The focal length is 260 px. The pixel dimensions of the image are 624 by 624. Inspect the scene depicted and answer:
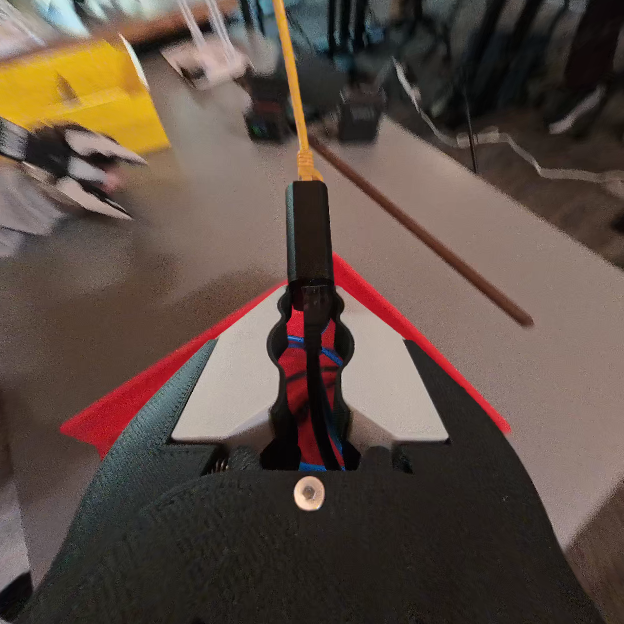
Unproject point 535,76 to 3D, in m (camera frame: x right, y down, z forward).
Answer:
(1.489, -1.569, 1.747)

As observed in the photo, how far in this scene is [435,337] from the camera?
1.092ft

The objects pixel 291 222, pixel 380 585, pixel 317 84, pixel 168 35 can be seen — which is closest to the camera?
pixel 380 585

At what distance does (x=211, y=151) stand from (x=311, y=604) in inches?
24.75

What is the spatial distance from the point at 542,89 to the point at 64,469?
2759 mm

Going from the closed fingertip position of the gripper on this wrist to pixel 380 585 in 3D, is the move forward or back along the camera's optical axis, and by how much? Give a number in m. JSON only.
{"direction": "back", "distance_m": 0.114}

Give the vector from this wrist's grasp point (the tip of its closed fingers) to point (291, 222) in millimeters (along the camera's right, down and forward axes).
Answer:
(-9, -28, -32)

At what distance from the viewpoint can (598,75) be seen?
4.422ft

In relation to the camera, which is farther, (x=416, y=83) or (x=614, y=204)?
(x=416, y=83)

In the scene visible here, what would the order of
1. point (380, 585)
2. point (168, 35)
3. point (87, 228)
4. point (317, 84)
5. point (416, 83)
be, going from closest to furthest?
point (380, 585) < point (87, 228) < point (317, 84) < point (168, 35) < point (416, 83)

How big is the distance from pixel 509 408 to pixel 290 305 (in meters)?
0.306

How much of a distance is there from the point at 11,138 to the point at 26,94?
32.6 cm

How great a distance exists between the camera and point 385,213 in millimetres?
426

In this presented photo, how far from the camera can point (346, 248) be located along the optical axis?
39.9 cm

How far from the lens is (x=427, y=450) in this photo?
2.41 inches

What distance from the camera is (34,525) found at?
0.266 m

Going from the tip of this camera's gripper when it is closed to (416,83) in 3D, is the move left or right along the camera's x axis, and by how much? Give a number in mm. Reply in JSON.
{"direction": "right", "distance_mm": 729}

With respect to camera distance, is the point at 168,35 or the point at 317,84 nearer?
the point at 317,84

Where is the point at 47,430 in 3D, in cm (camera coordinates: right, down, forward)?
(-30.8, 13.8, 30.5)

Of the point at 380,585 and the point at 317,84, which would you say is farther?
the point at 317,84

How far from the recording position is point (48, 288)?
39.1 cm

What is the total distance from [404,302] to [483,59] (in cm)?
202.8

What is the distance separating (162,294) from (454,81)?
209.4 cm

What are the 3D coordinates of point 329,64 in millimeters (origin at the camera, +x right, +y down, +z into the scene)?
(35, -498, 528)

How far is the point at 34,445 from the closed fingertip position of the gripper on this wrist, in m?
0.385

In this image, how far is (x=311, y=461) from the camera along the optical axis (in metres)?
0.274

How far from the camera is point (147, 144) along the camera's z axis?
20.12 inches
